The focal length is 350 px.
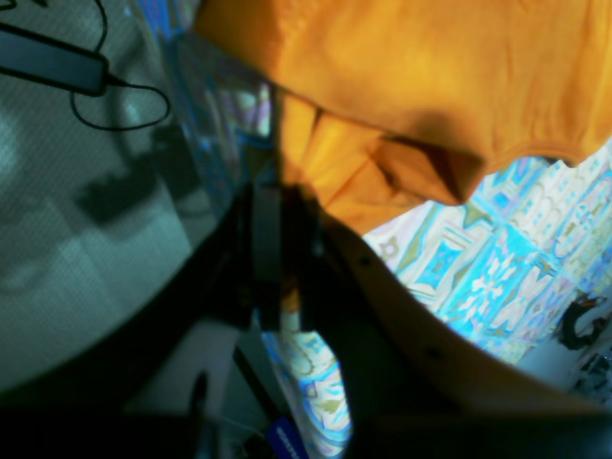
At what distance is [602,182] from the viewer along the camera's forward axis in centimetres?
30.7

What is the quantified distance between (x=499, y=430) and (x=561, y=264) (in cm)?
38.3

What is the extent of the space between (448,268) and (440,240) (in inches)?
1.24

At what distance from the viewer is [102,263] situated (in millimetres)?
830

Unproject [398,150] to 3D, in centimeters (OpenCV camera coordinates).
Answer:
(3.3, -2.9, 12.8)

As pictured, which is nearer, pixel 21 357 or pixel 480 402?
pixel 480 402

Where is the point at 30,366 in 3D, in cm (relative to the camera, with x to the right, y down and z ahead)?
(-71.0, 35.3, 84.1)

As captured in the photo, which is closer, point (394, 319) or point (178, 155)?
point (394, 319)

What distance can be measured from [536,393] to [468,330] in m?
0.265

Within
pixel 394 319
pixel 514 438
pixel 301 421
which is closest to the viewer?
pixel 514 438

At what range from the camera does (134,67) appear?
27.62 inches

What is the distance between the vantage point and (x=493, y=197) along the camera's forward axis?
21.0 cm

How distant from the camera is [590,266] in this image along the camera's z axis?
1.373 ft

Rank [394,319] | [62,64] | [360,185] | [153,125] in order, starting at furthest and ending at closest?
[153,125], [62,64], [360,185], [394,319]

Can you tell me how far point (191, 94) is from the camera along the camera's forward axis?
4.48 inches

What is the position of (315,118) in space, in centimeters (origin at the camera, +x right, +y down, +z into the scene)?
(0.2, -3.4, 10.6)

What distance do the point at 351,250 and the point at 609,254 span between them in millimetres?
509

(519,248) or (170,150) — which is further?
(170,150)

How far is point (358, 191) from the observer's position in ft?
0.423

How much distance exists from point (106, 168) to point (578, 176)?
31.76 inches

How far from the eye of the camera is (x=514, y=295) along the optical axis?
0.316 m

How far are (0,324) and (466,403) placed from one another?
1041mm

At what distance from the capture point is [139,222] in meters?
0.840
